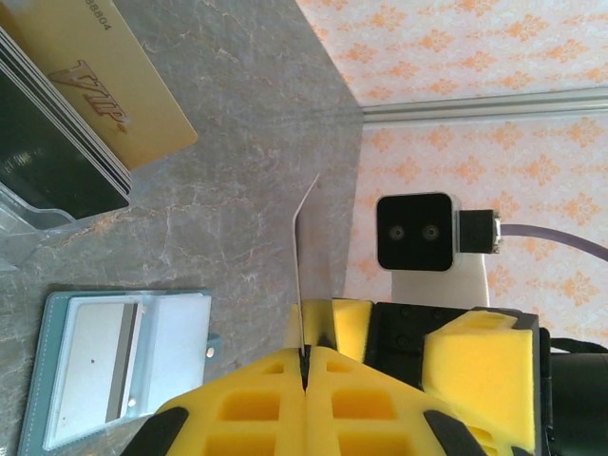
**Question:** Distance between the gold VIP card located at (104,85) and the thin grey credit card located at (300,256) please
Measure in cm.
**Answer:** 11.7 cm

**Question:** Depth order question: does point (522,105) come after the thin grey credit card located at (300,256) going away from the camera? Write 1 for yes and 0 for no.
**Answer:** 1

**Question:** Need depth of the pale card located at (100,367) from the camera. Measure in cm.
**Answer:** 25.9 cm

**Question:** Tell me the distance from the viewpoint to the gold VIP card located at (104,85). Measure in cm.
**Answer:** 14.8 cm

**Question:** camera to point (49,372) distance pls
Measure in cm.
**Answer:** 23.0 cm

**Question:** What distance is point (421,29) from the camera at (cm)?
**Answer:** 56.9 cm

